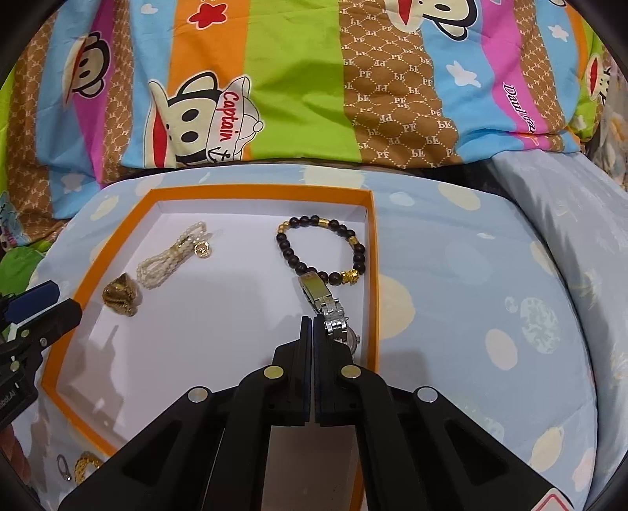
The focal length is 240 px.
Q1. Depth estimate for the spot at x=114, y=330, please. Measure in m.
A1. It's 0.131 meters away.

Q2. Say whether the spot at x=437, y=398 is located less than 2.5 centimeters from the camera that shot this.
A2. no

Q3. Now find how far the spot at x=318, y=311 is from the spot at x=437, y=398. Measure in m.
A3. It's about 0.085 meters.

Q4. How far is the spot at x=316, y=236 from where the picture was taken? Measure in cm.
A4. I'd say 18.2 centimeters.

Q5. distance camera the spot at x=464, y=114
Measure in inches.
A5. Roughly 9.7 inches from the viewpoint.

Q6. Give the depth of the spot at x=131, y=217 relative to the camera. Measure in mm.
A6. About 172 millimeters.

